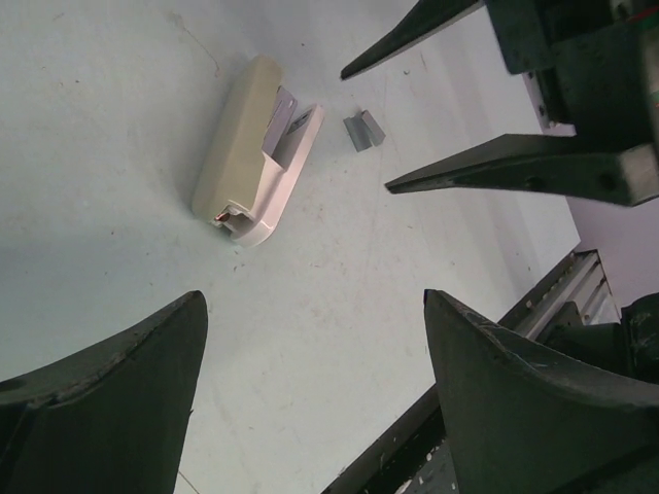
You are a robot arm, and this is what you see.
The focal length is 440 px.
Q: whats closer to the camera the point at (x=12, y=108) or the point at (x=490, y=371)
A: The point at (x=490, y=371).
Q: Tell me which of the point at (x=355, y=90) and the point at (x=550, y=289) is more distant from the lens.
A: I think the point at (x=550, y=289).
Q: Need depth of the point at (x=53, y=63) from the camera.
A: Approximately 18.7 centimetres.
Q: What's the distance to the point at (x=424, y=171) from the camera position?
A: About 23.0 centimetres from the camera.
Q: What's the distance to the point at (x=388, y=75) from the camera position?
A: It's roughly 39.2 centimetres from the lens.
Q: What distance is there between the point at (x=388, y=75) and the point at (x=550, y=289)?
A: approx 33.9 centimetres
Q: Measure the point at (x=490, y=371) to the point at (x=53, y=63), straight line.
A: 20.8 centimetres
